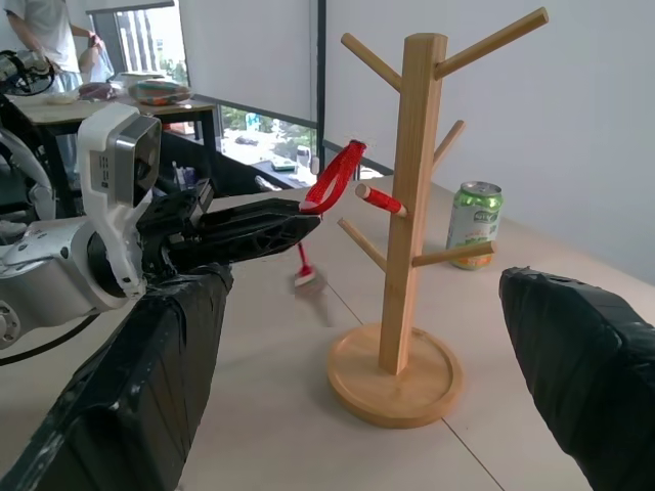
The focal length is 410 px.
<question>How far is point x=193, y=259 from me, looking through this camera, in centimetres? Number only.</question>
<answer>25.8</answer>
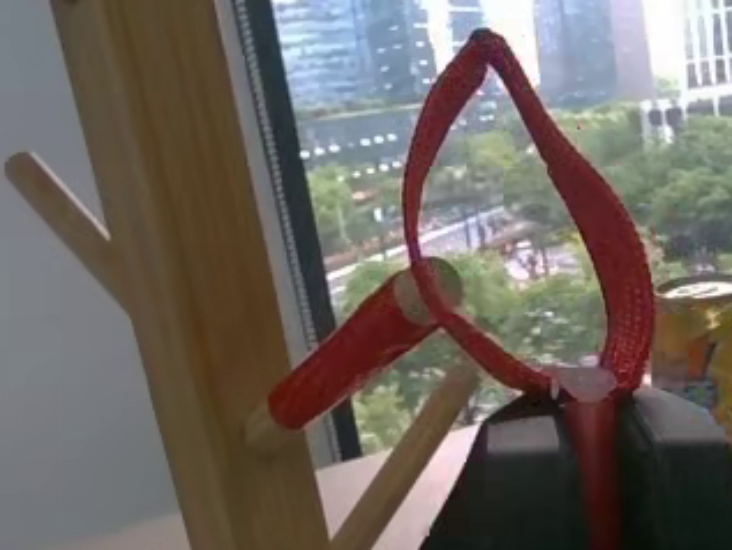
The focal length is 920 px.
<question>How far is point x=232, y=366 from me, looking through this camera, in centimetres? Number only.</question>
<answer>16.2</answer>
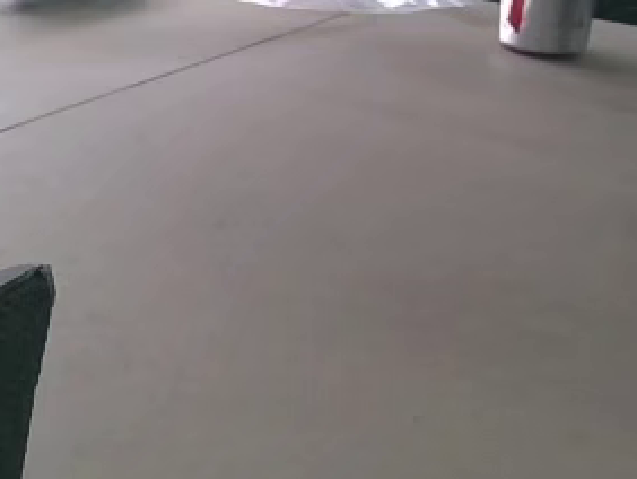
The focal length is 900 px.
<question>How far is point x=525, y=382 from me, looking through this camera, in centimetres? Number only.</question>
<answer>21.4</answer>
